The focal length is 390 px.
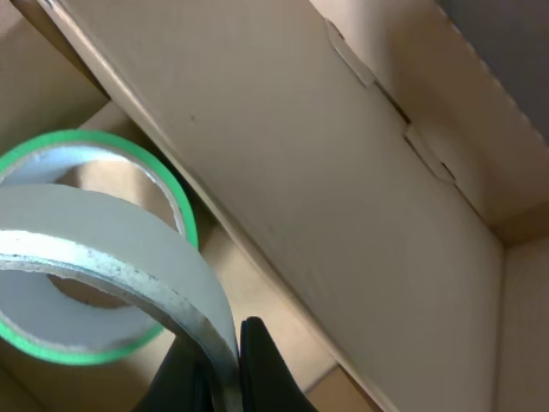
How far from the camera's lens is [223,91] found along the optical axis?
115 mm

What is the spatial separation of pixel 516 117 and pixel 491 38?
71 millimetres

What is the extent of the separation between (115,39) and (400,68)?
137 millimetres

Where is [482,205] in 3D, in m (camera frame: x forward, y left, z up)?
(0.201, -0.101, 0.000)

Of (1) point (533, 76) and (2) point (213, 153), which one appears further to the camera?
(1) point (533, 76)

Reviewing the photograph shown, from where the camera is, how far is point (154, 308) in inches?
2.67

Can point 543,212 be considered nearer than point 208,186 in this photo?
No

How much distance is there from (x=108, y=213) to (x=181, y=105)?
4.0 centimetres

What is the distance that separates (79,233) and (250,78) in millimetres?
82

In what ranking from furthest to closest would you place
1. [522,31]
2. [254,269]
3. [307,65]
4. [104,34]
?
[522,31] → [254,269] → [307,65] → [104,34]

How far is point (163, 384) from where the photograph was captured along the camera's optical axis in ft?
0.197

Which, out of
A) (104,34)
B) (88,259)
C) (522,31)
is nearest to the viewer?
(88,259)

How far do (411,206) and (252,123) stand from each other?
8.1cm

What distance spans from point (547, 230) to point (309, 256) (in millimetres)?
143

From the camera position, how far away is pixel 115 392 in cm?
18.9

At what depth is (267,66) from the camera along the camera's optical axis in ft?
0.448

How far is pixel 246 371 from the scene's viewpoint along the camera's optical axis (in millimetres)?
68

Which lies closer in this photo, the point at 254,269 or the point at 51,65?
the point at 51,65

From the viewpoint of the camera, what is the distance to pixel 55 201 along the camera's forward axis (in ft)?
0.239

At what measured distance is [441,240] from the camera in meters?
0.169

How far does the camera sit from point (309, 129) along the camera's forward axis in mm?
138

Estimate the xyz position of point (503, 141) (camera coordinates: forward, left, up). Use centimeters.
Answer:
(18.4, -10.2, 2.9)

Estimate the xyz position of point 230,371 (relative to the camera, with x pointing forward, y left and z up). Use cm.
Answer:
(7.4, 0.9, -3.2)
